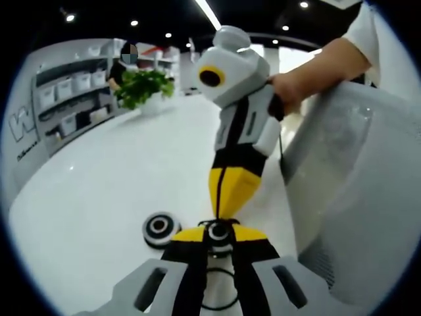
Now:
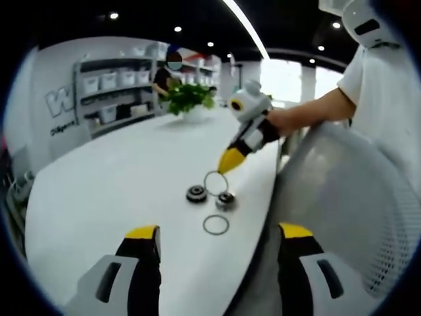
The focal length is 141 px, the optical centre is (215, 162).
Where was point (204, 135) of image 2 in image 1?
[165, 125]
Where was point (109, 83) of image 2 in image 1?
[65, 91]
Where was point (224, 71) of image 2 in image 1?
[184, 61]
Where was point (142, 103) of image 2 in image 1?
[101, 106]
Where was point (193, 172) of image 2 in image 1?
[153, 182]
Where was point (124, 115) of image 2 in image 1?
[84, 123]
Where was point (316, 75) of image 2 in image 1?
[279, 55]
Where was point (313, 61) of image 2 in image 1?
[276, 42]
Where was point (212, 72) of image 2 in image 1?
[171, 63]
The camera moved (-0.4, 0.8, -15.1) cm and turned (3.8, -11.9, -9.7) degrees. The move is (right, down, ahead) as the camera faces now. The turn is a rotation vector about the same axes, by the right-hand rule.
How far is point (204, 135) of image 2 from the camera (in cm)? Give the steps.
Match in image 1: (165, 125)
Lens distortion: small
With the camera's turn undone = (165, 125) rotated by (-3.8, 11.9, 9.7) degrees = (202, 131)
Shift in y = 131 − 135 = -4 px, too small to triangulate
Depth by eye ≈ 68.1 cm
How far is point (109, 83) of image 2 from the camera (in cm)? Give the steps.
Match in image 1: (65, 91)
Lens distortion: too large to triangulate
Depth by eye ≈ 139.7 cm
